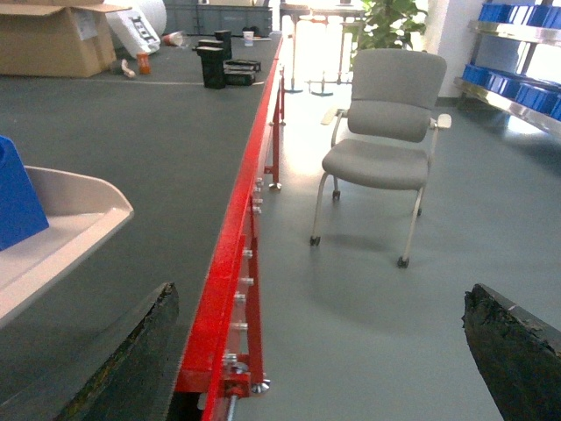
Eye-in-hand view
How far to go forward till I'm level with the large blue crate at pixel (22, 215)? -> Around 6.8 in to go.
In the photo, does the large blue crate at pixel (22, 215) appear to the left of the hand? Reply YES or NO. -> YES
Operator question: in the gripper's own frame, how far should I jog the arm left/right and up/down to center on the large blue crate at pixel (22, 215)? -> It's 9.2 in to the left and 2.9 in down in the gripper's frame.
